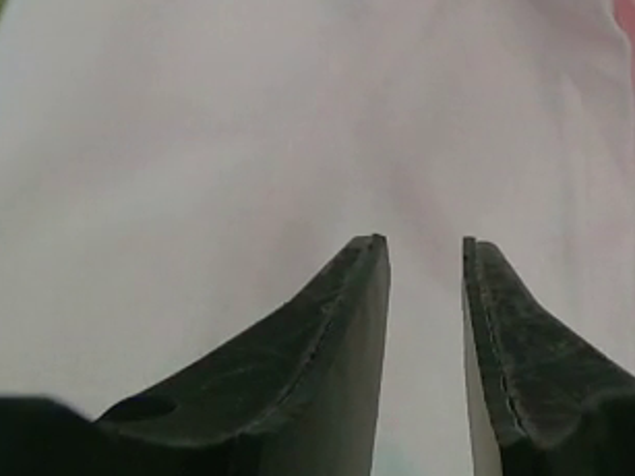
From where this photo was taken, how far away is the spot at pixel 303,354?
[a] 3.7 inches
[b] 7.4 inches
[a] 3.7 inches
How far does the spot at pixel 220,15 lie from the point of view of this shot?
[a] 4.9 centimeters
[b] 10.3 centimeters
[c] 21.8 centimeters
[c] 21.8 centimeters
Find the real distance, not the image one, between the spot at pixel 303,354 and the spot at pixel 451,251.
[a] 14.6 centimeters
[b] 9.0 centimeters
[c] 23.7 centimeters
[a] 14.6 centimeters
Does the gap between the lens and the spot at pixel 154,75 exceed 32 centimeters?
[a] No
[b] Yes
[a] No
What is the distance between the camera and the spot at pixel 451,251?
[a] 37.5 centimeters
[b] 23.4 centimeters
[b] 23.4 centimeters
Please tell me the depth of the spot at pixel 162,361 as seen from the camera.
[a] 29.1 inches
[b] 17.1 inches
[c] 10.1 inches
[c] 10.1 inches
